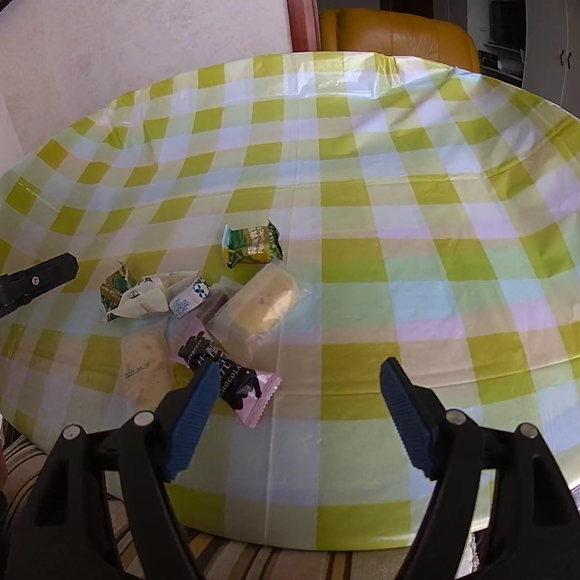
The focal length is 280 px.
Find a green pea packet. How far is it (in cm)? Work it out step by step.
Location: (250, 244)
Edge pixels: (222, 247), (279, 239)
Size in pixels = sqrt((279 - 222)^2 + (247 - 239)^2) = 58 px
Physical size ≈ 5.3 cm
Depth = focal length * physical size / size in pixels = 280 * 5.3 / 58 = 25.6 cm
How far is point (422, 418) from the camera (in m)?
0.073
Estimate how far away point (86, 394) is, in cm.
18.0
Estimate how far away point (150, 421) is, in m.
0.068
